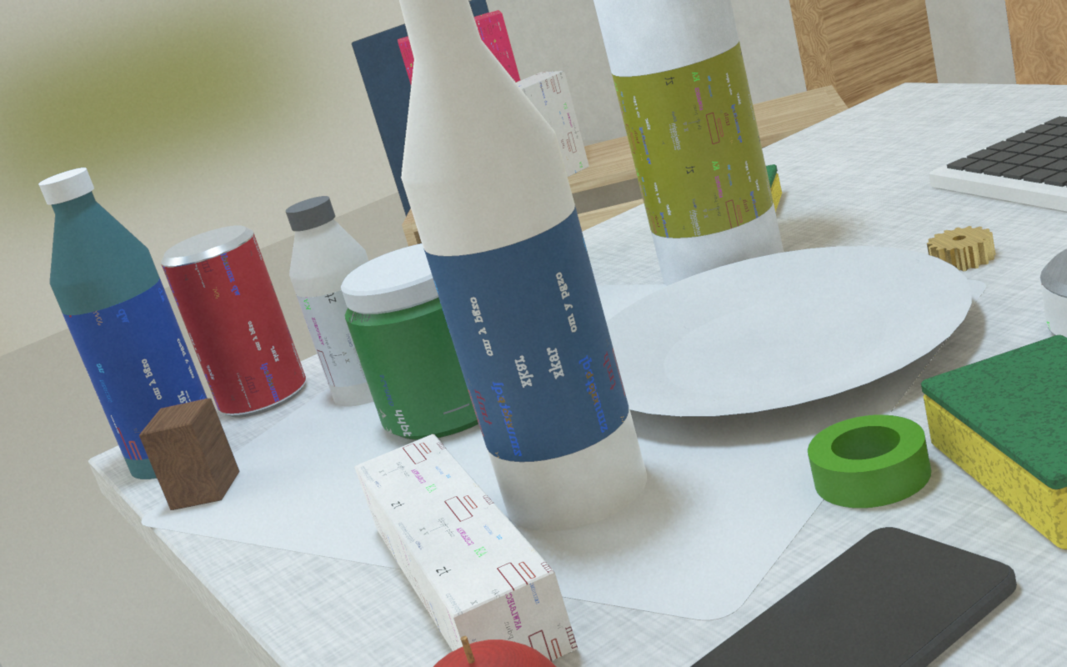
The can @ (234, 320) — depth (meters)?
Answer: Looks like 0.886 m.
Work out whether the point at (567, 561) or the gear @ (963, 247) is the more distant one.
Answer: The gear @ (963, 247) is further.
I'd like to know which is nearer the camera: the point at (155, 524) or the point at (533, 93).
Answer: the point at (155, 524)
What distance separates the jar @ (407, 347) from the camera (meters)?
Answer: I'd estimate 0.765 m.
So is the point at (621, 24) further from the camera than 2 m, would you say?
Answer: no
